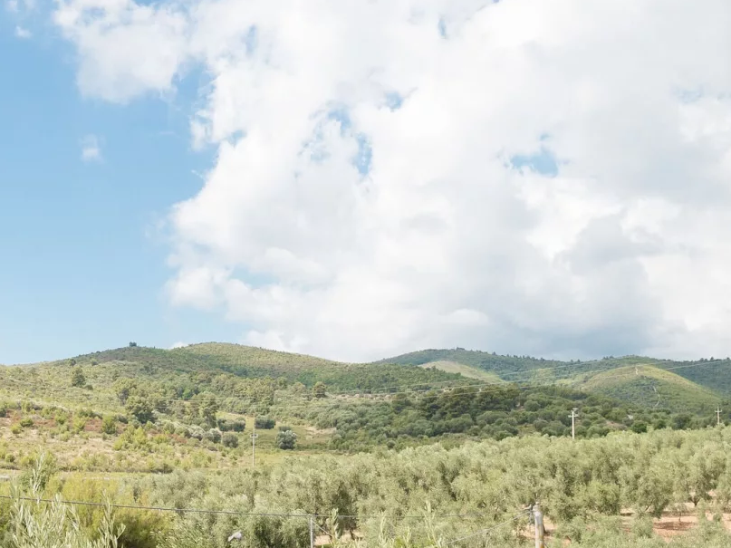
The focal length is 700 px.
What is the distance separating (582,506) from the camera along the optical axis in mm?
42926

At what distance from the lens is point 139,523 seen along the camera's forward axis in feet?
95.9

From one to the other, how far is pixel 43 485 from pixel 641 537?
36065 millimetres

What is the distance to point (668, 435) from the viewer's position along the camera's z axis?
54.9 m

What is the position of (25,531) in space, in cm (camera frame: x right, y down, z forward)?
(-371, 283, 685)

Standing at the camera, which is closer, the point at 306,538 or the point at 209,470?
the point at 306,538

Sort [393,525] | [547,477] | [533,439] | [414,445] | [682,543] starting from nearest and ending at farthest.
[393,525]
[682,543]
[547,477]
[533,439]
[414,445]

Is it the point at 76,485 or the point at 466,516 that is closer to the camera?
the point at 76,485

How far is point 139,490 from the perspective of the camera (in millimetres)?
38452

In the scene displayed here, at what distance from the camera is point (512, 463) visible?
4585 cm

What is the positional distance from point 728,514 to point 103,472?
43324 millimetres

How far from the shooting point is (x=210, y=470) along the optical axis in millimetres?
52290

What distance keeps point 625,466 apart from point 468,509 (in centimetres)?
1088

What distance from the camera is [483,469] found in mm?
45897

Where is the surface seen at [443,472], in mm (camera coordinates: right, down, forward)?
(4857, 13193, 45988)

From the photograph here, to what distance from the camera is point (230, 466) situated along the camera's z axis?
6385 centimetres

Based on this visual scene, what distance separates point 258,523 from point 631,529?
20.9 meters

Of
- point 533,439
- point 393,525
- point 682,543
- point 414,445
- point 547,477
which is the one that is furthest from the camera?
point 414,445

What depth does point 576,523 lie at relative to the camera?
40.4 metres

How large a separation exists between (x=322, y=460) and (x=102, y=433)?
3192 cm

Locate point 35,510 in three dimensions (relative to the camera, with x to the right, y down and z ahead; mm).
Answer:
(-3685, 2665, 7047)

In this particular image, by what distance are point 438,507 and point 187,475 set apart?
51.8 feet
